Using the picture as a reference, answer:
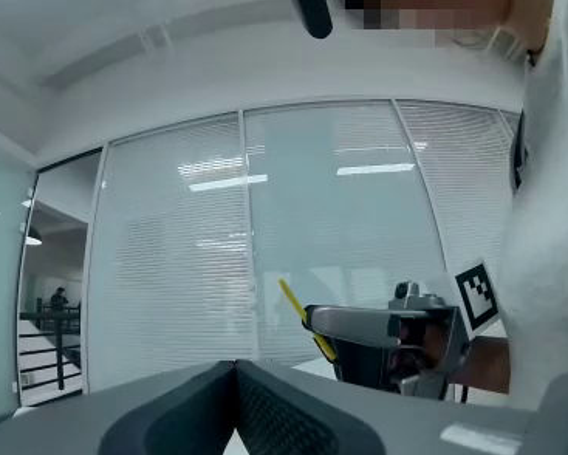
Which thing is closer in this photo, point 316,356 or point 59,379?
point 316,356

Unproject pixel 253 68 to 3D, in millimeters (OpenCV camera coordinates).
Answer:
(-207, -1291, 1704)

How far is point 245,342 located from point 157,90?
2.062m

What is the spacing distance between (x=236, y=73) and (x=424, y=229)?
1.759m

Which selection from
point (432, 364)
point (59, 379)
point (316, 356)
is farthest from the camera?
point (59, 379)

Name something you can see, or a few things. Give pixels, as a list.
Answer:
- knife (293, 301)

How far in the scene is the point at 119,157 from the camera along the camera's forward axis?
1466 millimetres

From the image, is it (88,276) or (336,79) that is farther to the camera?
(336,79)

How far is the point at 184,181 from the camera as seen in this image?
4.557 feet

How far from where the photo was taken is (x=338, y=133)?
1.505 meters

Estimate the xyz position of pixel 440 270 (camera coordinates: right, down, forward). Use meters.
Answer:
(0.898, 0.225, 1.237)

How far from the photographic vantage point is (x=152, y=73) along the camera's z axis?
1744 mm

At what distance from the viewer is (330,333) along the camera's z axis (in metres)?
0.183

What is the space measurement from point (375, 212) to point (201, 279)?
104.7 centimetres

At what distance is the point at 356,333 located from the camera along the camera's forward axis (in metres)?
0.176

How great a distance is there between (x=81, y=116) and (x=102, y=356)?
2162mm

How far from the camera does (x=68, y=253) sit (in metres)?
1.304

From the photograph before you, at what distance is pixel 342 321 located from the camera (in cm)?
18.2
